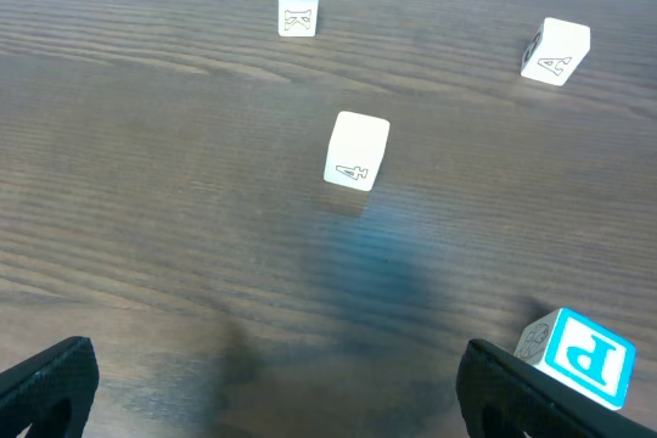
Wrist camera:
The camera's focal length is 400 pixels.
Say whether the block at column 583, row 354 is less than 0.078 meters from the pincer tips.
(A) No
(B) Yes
(A) No
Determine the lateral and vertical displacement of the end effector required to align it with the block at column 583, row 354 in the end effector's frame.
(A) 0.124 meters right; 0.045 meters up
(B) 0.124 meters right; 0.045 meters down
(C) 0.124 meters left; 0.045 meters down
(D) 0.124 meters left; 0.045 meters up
(B) 0.124 meters right; 0.045 meters down
